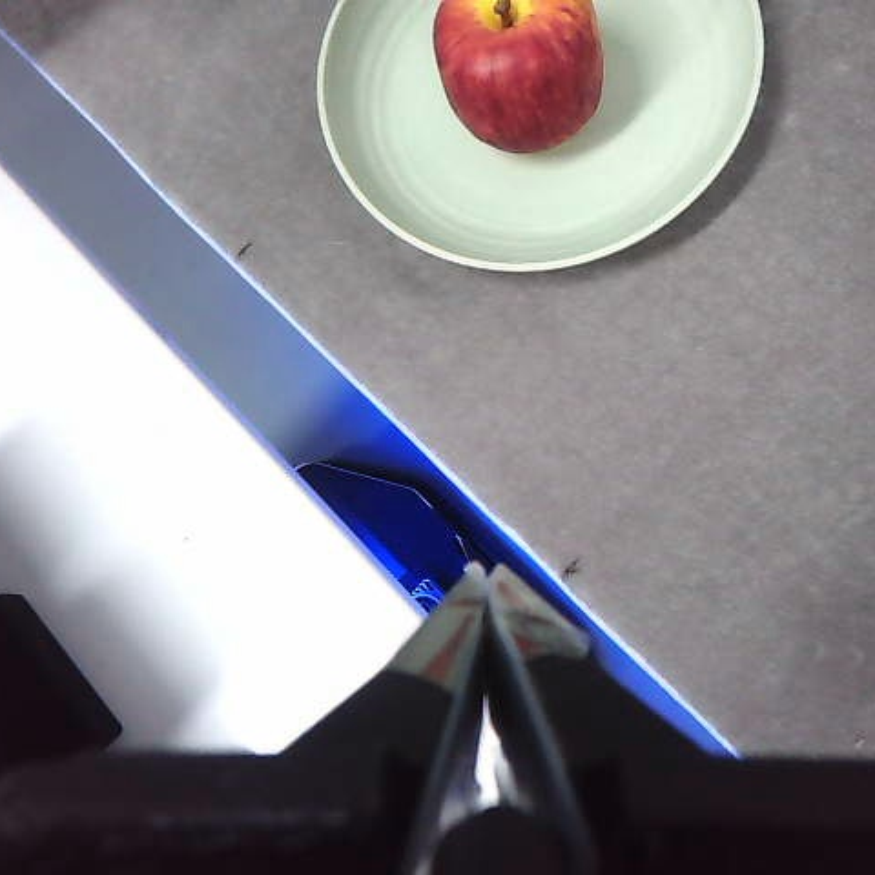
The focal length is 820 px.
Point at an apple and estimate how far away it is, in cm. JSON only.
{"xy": [520, 62], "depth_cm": 31.7}
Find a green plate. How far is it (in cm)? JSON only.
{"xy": [476, 205], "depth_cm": 38.9}
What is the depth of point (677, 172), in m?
0.365
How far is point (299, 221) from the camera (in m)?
0.402
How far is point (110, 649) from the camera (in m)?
0.371
